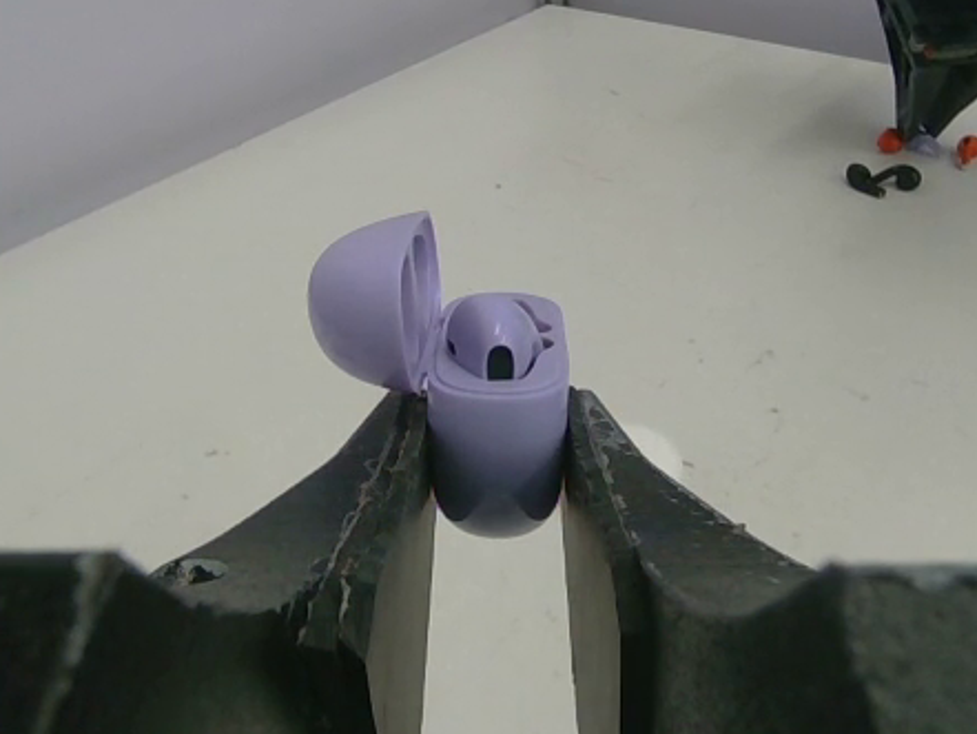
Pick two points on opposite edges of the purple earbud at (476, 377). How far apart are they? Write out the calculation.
Actual span ≈ 4.8 cm
Opposite edges: (365, 228), (559, 487)
Span in the image = √((559 − 365)² + (487 − 228)²) = 324 px
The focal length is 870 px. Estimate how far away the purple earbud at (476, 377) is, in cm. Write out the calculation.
Depth = focal length × actual span ÷ span in the image = 870 × 4.8 ÷ 324 = 12.9 cm
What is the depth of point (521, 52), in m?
0.822
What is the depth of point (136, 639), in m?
0.039
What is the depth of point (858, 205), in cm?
54.4
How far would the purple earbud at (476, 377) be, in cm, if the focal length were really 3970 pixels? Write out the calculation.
Depth = focal length × actual span ÷ span in the image = 3970 × 4.8 ÷ 324 = 58.8 cm
